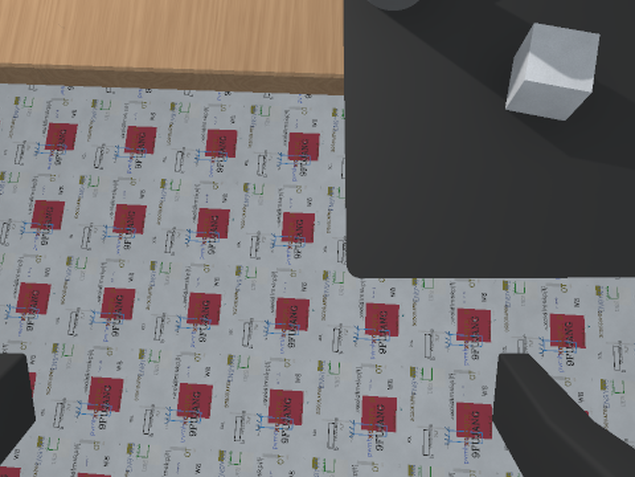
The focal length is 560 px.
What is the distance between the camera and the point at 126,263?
1168mm

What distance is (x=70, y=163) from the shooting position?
1.22 m

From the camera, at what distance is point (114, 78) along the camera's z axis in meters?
0.41

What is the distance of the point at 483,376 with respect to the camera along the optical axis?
1099mm

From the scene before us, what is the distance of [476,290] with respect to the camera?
3.732 feet

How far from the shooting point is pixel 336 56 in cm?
39.6

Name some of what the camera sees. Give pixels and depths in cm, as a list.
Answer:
- block (552,72): 34.5 cm

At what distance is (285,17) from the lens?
0.40 meters

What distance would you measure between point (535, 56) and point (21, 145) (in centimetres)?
119.2

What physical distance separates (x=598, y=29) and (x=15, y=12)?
0.42 metres

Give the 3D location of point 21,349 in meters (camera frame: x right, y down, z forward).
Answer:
(-0.603, 0.225, 1.132)

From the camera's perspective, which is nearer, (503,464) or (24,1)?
(24,1)

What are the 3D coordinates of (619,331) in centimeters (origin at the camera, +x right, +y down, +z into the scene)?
(58.8, 18.1, 111.3)

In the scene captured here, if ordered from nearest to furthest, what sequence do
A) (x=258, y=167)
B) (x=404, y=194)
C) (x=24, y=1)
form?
(x=404, y=194), (x=24, y=1), (x=258, y=167)

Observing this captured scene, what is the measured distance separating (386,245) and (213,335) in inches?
32.64

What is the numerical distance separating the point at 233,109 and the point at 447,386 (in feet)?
2.41

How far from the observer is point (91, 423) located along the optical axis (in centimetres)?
109.6
